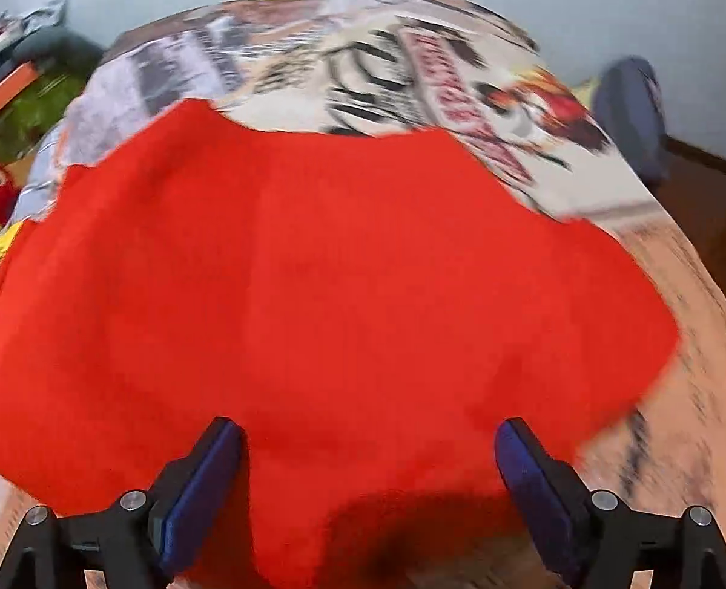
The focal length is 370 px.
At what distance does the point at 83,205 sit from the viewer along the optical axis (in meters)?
0.15

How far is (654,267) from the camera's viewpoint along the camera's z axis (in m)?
0.18

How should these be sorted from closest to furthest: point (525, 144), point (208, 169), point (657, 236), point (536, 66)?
point (208, 169) < point (657, 236) < point (525, 144) < point (536, 66)

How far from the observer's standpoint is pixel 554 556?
0.06 metres

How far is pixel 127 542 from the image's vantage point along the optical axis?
1.99 inches

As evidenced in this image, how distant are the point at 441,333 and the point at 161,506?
0.366 feet

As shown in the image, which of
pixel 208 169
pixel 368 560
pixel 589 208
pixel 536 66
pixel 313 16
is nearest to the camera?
pixel 368 560

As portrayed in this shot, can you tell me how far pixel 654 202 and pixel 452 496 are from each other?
1.004 ft

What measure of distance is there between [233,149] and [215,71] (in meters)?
0.35

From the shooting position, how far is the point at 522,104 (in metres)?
0.33

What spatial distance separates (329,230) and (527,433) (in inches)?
4.65

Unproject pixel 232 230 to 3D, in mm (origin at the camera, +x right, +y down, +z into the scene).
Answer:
(-61, -31, 166)

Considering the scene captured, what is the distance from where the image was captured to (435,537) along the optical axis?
105mm

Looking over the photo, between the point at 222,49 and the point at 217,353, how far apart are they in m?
0.52

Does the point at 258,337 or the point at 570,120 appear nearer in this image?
the point at 258,337

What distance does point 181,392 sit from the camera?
0.417ft

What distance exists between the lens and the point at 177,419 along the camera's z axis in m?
0.12

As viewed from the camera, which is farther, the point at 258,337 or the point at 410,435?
the point at 258,337

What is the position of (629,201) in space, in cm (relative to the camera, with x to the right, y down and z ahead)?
(22.4, -8.5, 24.8)

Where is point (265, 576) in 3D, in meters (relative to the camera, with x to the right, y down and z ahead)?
(-0.033, 0.092, 0.093)

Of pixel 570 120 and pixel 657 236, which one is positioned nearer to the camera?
pixel 657 236

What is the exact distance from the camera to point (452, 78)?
0.34 metres
